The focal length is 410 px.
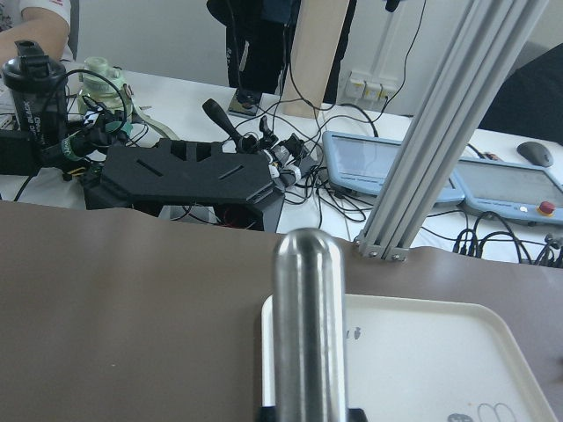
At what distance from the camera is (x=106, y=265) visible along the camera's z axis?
471 mm

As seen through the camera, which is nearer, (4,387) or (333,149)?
(4,387)

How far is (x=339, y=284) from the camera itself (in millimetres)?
98

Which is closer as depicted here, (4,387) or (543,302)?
(4,387)

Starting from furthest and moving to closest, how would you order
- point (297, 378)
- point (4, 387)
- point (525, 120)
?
point (525, 120) → point (4, 387) → point (297, 378)

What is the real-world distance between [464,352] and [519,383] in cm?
6.3

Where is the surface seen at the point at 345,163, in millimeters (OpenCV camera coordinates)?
(138, -108, 894)

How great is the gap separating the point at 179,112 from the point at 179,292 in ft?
2.106

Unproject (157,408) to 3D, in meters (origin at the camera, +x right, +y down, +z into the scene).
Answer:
(-0.111, 0.173, 0.362)

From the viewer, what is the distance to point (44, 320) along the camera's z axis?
405 millimetres

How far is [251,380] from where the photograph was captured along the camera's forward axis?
0.399m

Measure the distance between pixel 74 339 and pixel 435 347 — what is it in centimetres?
38.5

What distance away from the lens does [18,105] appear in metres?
0.667

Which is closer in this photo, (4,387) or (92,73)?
(4,387)

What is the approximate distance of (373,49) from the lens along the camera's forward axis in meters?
2.281

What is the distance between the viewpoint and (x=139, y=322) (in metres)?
0.423

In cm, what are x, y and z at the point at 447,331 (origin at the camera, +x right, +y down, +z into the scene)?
(19.8, 14.2, 49.0)

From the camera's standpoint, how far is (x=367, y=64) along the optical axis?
2.342 m

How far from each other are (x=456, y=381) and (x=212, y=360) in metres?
0.261

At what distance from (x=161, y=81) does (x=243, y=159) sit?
583 mm

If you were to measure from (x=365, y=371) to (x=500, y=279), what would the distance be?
0.919 feet

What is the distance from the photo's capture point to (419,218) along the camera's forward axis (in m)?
0.520

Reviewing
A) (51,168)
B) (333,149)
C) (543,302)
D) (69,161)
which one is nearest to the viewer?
(543,302)
